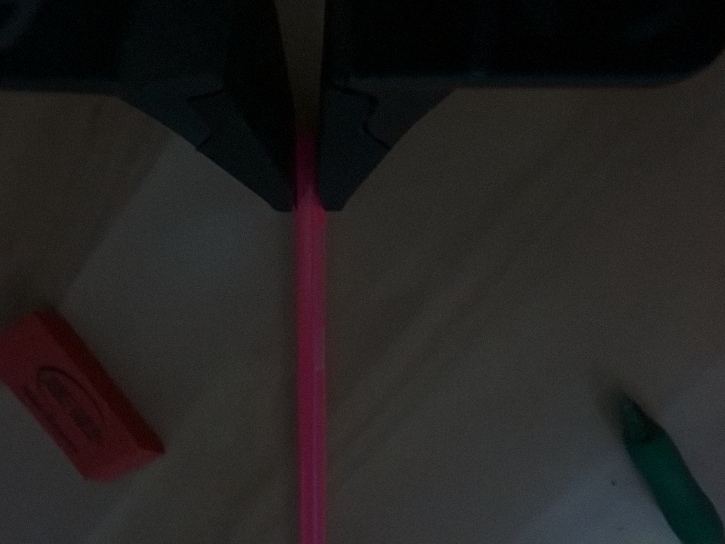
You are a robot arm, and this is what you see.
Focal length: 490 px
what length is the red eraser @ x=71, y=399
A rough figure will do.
approx. 48 mm

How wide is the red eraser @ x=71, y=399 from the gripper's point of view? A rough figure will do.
approx. 21 mm

